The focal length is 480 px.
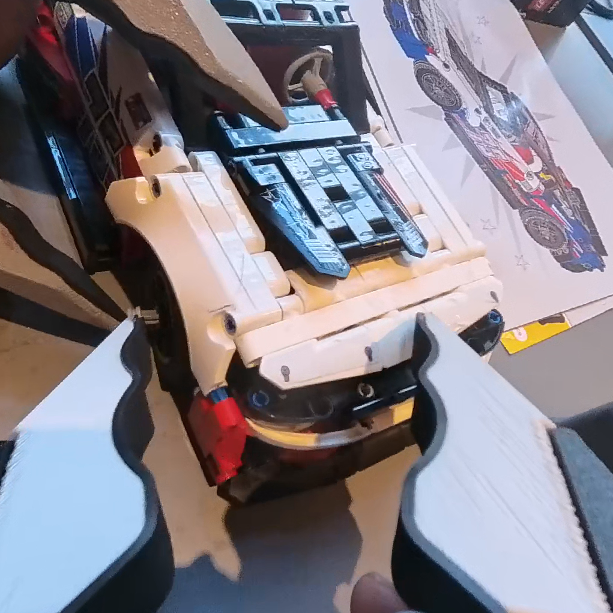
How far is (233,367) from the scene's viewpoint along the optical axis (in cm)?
13.2

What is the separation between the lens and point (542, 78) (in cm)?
37.6

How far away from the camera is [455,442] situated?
0.286ft

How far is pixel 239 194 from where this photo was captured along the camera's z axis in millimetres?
155

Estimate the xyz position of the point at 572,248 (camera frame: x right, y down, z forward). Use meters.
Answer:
(0.155, -0.030, 0.300)

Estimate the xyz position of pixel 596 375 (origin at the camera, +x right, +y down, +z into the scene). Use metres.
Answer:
(0.149, 0.039, 0.255)

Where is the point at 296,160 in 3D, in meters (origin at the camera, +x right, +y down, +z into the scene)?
(-0.004, -0.045, 0.164)

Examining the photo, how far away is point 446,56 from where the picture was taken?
1.102ft

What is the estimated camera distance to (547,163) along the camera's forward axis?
334 millimetres

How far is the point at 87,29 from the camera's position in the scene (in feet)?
0.57

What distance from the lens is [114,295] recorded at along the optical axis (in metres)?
0.17

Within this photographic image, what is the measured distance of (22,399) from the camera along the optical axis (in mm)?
146
